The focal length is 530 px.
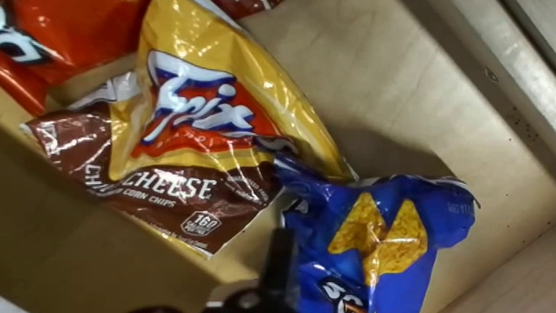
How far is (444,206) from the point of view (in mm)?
242

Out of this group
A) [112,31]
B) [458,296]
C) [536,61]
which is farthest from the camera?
[458,296]

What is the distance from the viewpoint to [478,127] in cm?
27.8

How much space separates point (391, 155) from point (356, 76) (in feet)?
0.156

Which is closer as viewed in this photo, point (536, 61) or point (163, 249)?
point (536, 61)

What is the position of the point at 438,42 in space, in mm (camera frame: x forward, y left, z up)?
(260, -80, 57)

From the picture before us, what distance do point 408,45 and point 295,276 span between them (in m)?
0.162

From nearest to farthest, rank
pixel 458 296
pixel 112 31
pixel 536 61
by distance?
pixel 536 61 → pixel 112 31 → pixel 458 296

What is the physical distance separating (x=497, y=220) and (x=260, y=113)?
0.506 ft

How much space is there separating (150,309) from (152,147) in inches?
5.58

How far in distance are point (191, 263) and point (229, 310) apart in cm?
22.1

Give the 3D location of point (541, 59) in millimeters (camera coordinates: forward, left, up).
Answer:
(169, -87, 32)

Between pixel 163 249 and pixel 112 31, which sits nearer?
pixel 112 31

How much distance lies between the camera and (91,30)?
9.05 inches

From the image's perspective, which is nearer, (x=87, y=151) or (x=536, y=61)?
(x=536, y=61)

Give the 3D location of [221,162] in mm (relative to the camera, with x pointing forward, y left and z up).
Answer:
(259, 26, -3)

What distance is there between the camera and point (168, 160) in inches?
10.05

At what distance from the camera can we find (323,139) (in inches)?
9.78

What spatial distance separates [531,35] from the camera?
0.166 meters

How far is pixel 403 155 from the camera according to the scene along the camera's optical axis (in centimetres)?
28.5

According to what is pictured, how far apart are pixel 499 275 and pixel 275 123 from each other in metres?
0.167

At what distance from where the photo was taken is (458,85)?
0.885 ft

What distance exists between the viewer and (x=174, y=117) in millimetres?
236
